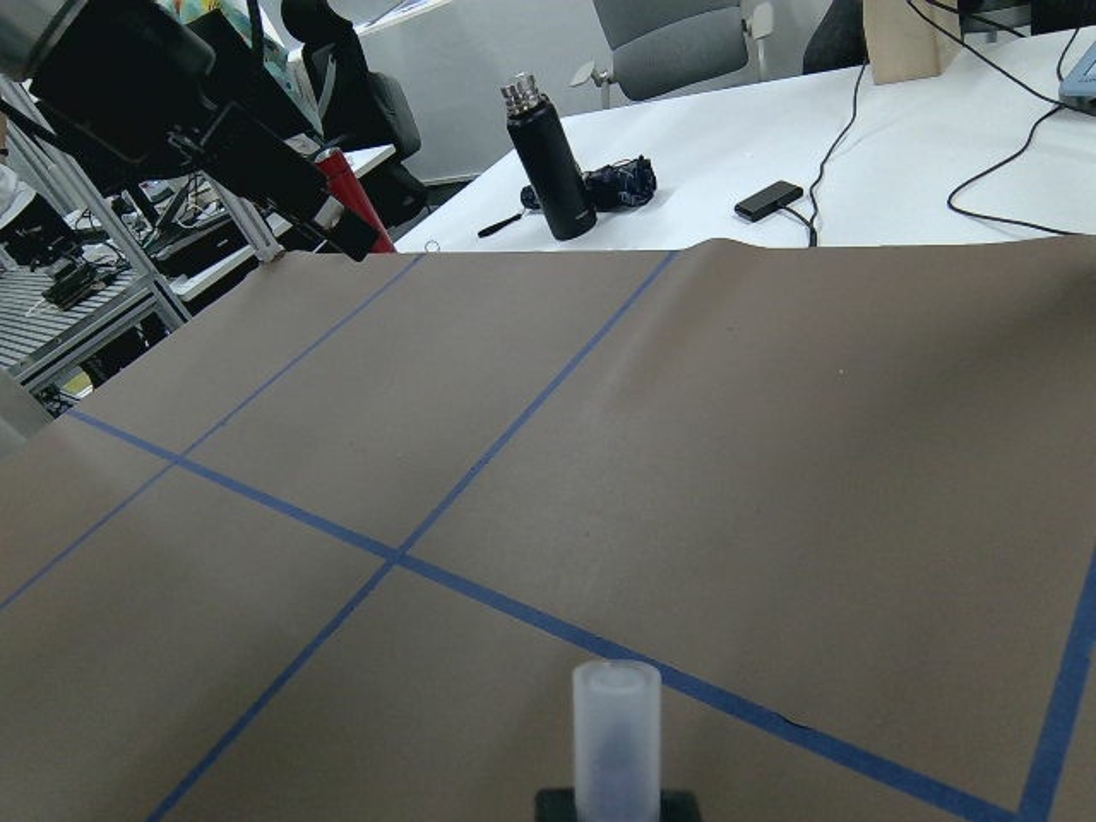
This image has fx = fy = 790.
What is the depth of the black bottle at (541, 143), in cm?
106.3
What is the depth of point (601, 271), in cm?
79.5
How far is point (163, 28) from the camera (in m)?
0.398
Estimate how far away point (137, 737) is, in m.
0.532
